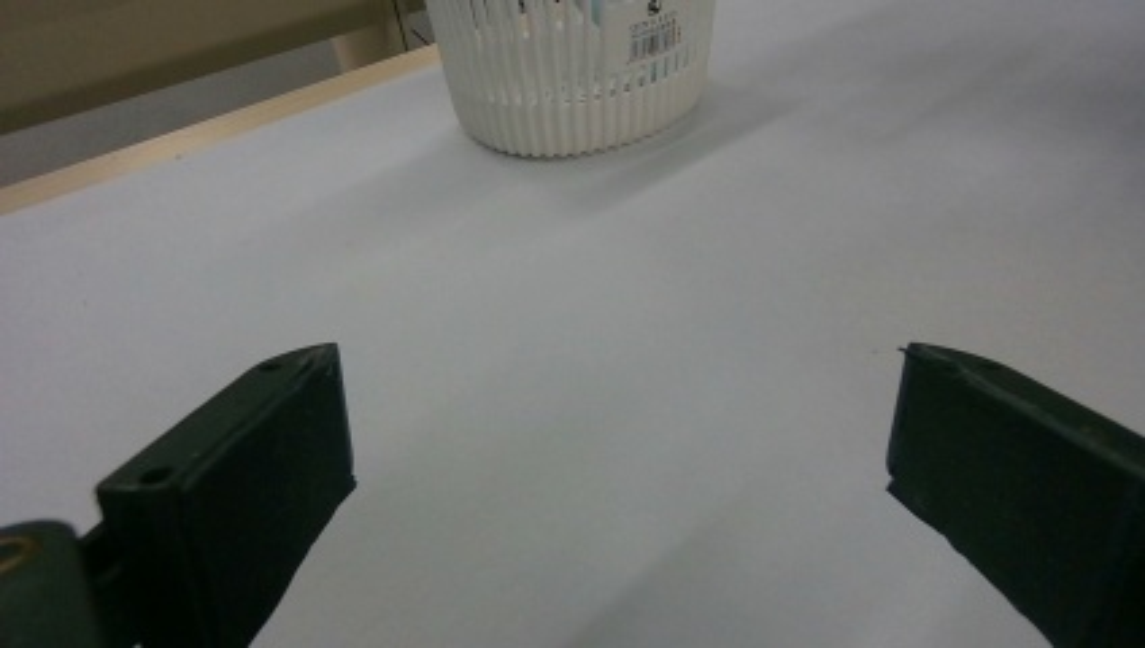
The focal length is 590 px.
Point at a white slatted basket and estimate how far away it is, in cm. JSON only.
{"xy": [573, 74], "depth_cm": 27.8}
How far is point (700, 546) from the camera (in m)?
0.161
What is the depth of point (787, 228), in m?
0.263
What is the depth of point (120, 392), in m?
0.215
